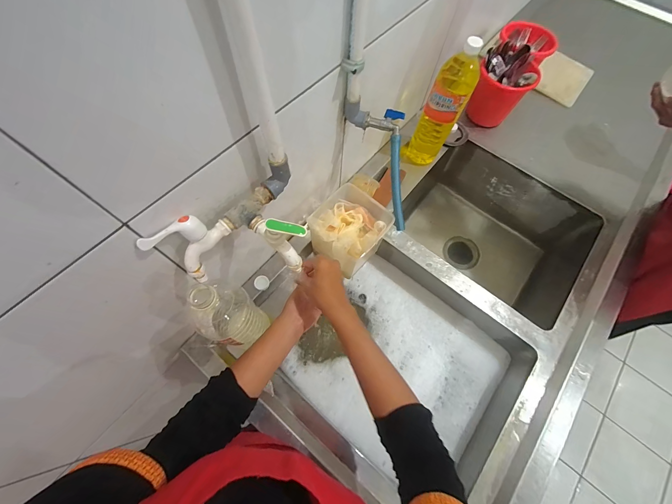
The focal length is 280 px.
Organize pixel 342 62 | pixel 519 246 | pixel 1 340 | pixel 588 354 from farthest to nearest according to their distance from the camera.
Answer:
pixel 519 246, pixel 588 354, pixel 342 62, pixel 1 340

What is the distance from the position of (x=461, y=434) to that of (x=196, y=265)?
2.245 ft

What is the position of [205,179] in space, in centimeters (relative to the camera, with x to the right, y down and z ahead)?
(-16.8, -9.3, 36.4)

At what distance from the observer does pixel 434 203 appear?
1.034 meters

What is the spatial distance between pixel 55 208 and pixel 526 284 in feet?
3.643

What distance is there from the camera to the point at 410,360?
28.05 inches

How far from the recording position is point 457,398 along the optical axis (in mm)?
687

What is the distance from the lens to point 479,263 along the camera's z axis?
3.144 ft

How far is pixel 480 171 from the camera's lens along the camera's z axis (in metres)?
0.944

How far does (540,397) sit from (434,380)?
0.214 metres

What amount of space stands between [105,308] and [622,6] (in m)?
2.157

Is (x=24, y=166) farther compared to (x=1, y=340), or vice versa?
(x=1, y=340)

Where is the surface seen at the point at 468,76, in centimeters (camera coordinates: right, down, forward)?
(27.4, -36.4, 58.5)

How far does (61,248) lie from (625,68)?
7.035 ft

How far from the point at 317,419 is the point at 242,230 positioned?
40.4 centimetres

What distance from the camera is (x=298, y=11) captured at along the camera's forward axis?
1.076 ft

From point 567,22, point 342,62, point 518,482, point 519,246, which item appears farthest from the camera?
point 567,22

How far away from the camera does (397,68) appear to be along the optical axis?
1.974 feet

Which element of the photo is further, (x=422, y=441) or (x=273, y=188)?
(x=273, y=188)

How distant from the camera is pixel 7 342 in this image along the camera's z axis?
29.2 centimetres

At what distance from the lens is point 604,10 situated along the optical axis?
1290 millimetres

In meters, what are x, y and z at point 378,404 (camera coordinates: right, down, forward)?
(0.057, 0.207, 0.384)

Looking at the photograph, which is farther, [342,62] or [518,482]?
[518,482]
